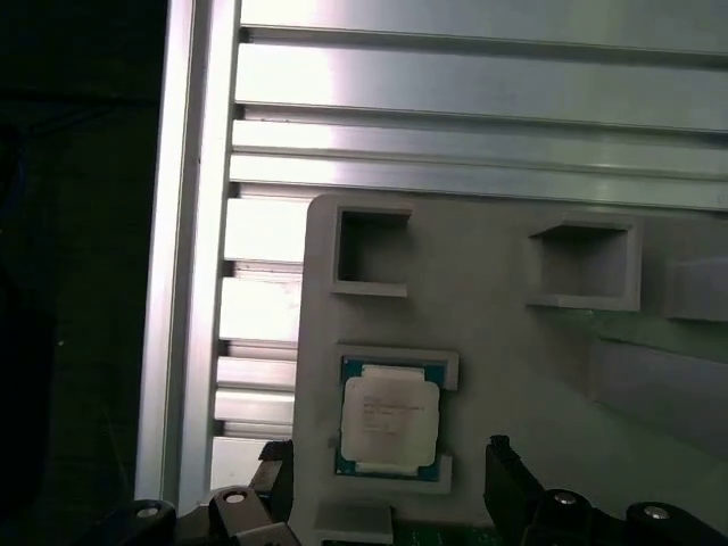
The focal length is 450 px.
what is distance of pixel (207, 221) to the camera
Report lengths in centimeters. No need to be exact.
23
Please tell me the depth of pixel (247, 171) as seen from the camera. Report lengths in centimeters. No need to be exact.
23
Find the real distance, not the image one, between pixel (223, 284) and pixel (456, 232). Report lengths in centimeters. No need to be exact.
12
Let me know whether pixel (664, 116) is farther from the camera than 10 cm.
Yes
